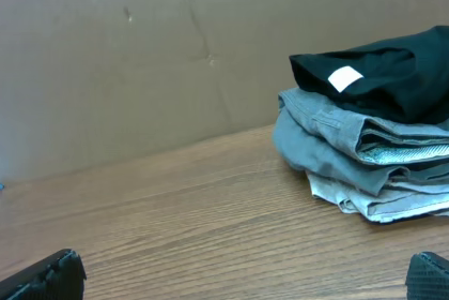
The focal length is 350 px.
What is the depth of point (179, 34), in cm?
57.2
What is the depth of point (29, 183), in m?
0.721
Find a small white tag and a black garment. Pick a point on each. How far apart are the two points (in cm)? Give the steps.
Small white tag: at (346, 74), depth ≈ 42.1 cm
Black garment: at (427, 68), depth ≈ 35.3 cm
Gap in the image plane ≈ 6.3 cm
Depth gap = 42.1 - 35.3 = 6.8 cm
Distance = √(gap in the image plane² + depth gap²) = √(6.3² + 6.8²) = 9.3 cm
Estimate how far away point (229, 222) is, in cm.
41.9
